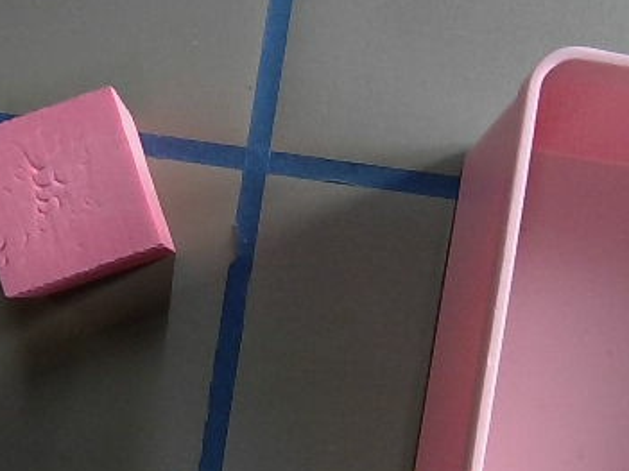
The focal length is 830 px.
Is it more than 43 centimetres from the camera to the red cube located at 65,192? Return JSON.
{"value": false}
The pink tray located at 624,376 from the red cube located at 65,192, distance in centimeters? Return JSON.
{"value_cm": 24}
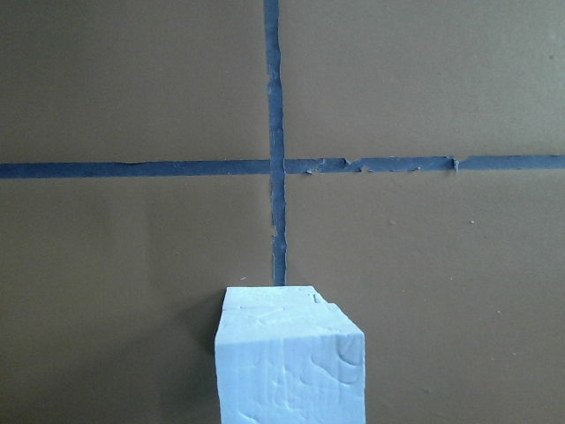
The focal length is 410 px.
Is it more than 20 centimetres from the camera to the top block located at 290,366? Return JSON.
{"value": false}
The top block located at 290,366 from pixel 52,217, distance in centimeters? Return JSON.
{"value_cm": 19}
